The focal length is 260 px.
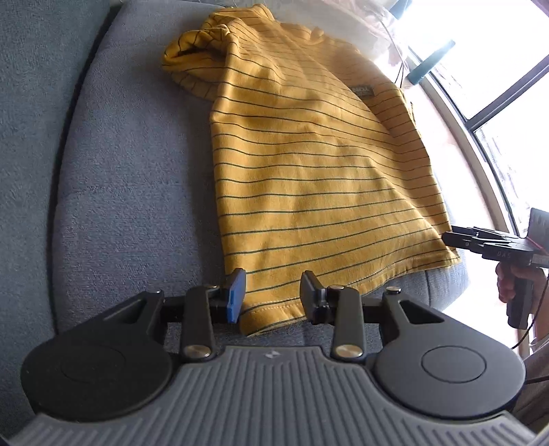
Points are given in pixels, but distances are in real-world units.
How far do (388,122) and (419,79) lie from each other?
3.052 ft

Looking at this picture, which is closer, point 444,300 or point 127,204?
point 127,204

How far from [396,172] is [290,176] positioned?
183mm

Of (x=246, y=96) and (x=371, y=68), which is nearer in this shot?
(x=246, y=96)

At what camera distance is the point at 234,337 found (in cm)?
15.4

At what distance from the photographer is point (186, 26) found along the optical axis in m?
0.26

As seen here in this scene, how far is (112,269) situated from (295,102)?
0.23 m

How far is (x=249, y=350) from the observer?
61mm

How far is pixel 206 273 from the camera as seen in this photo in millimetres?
164

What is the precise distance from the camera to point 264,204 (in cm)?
19.2

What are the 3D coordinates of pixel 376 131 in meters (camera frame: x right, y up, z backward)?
(0.142, 0.118, -0.325)

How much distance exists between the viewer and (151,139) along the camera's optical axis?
18.2 cm

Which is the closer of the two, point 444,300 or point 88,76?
point 88,76

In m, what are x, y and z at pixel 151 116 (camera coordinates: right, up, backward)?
(-0.106, 0.084, -0.189)

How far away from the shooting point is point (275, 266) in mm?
179

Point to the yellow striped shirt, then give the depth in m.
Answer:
[308,164], 0.234 m

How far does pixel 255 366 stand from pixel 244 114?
0.21 meters

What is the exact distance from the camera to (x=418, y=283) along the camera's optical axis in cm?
26.2
